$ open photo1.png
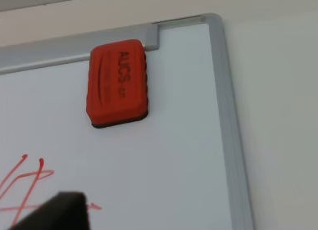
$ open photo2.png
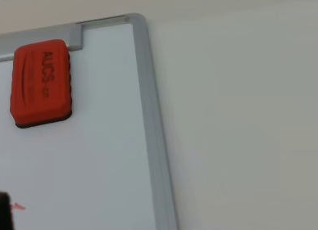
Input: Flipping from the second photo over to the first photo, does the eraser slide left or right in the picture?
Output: right
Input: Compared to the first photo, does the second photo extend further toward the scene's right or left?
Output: right
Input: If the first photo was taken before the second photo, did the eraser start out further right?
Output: yes
